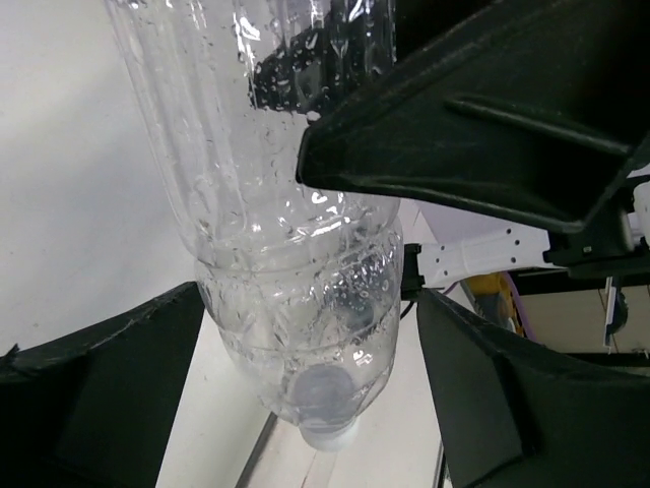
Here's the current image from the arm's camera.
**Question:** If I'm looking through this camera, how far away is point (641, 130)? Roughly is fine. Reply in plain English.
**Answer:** The range from the camera to point (641, 130) is 9 centimetres.

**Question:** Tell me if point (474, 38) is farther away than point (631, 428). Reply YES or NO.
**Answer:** YES

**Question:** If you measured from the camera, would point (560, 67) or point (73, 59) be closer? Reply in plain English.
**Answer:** Of point (560, 67) and point (73, 59), the lower depth value goes to point (560, 67).

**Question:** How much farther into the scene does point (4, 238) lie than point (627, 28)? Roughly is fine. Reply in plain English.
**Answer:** How much farther point (4, 238) is than point (627, 28) from the camera: 24 centimetres.

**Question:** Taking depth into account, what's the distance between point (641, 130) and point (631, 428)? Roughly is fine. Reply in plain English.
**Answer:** The real-world distance between point (641, 130) and point (631, 428) is approximately 7 centimetres.

